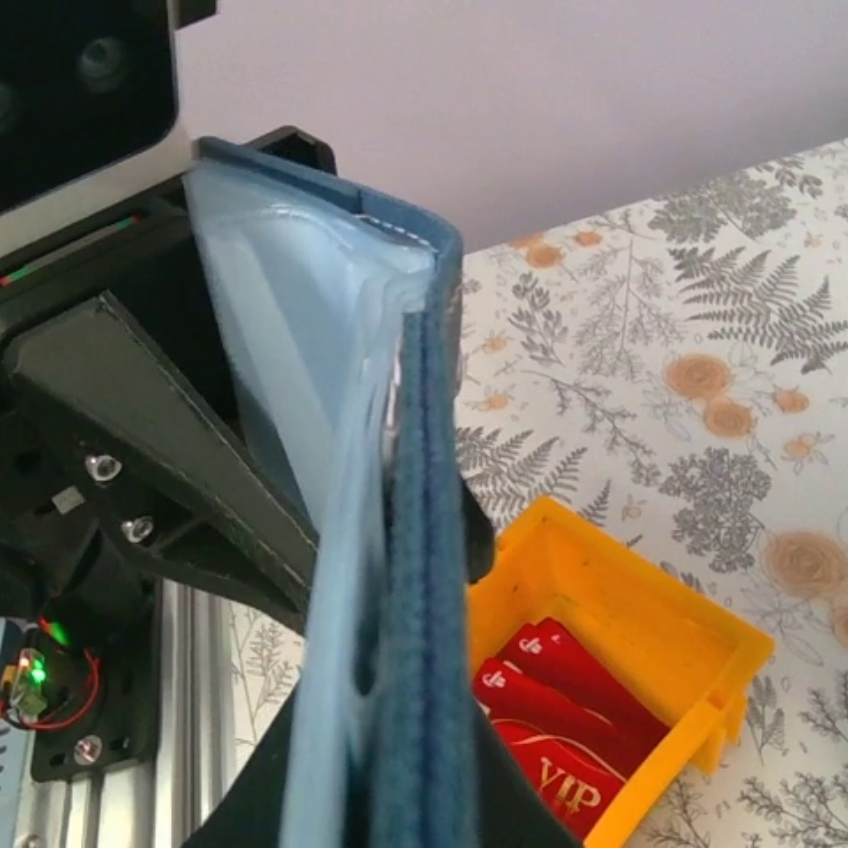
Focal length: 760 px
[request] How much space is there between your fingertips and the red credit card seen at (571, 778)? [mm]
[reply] 281 millimeters in a straight line.
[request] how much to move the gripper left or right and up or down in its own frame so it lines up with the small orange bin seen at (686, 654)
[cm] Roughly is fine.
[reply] Shift 13 centimeters right and 16 centimeters down.
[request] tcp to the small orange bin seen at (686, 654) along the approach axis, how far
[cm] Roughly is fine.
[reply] Still 19 centimeters.
